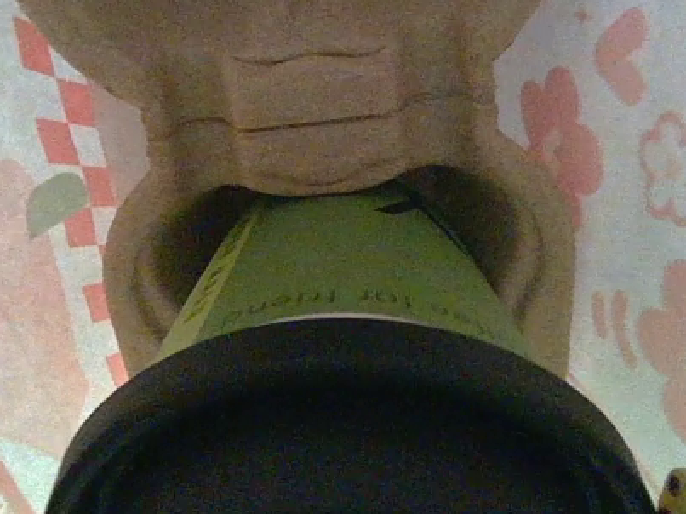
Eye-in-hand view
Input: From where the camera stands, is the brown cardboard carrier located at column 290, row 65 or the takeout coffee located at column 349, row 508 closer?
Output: the takeout coffee
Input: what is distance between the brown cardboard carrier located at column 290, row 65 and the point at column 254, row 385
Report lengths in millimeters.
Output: roughly 86 mm
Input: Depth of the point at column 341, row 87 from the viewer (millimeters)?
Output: roughly 145 mm
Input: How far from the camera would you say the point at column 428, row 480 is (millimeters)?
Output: roughly 71 mm
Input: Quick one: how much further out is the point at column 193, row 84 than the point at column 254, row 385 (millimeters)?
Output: roughly 69 mm
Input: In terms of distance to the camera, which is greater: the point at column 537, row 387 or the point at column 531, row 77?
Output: the point at column 531, row 77
